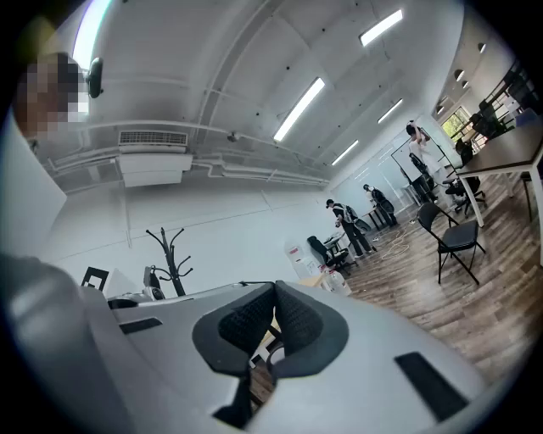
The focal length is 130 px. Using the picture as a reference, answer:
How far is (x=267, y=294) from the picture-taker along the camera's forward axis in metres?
0.096

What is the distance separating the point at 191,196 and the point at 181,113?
137.4cm

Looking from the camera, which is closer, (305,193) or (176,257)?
(176,257)

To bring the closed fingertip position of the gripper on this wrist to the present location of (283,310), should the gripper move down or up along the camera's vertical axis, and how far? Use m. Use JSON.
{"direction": "down", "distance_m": 0.023}

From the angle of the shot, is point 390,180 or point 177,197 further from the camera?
point 390,180

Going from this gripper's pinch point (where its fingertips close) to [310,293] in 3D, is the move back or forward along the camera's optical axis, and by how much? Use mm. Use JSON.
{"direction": "back", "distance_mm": 20}

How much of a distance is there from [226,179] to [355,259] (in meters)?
3.818

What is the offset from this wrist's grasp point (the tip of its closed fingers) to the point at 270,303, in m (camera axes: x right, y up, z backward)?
(0.003, -0.019, 0.009)

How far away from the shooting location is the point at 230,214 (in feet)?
7.622

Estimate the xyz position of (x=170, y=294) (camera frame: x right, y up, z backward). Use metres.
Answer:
(-1.261, -0.932, -1.177)

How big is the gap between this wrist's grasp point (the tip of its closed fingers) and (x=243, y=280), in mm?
2007

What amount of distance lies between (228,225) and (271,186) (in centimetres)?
186.3

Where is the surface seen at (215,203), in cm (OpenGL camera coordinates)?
(-108.7, 28.3, -225.6)

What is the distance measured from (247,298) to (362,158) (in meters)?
5.999

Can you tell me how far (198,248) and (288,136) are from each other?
11.294 ft

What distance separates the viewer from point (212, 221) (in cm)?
203.7

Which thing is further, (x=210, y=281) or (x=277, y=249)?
(x=277, y=249)

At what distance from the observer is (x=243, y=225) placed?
2.372 meters

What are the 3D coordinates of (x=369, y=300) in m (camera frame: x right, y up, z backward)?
(1.302, -1.130, -1.344)

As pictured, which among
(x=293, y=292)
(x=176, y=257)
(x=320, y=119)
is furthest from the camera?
(x=320, y=119)

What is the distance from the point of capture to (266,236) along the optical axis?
8.385 ft

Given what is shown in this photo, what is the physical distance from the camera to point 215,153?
201.4 centimetres

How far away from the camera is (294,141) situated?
138.75 inches

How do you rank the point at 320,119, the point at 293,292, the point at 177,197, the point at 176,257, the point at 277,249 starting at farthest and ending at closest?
1. the point at 320,119
2. the point at 277,249
3. the point at 177,197
4. the point at 176,257
5. the point at 293,292

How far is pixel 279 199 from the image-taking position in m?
3.463

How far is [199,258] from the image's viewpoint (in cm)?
163.0

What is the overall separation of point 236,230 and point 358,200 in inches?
186.15
